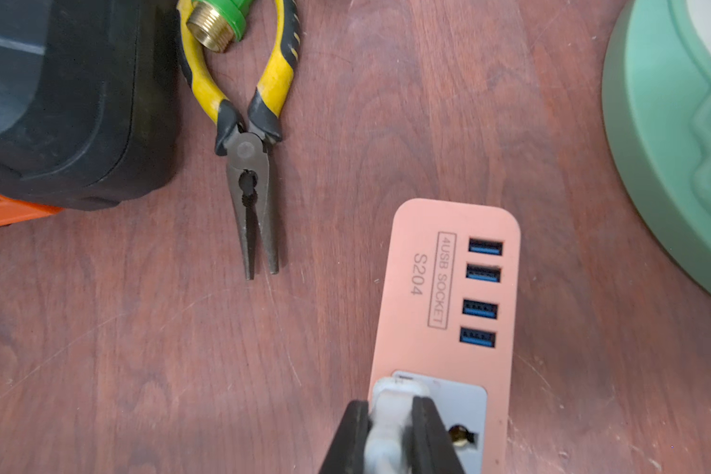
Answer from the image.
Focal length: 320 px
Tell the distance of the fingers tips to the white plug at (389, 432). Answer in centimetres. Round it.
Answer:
2 cm
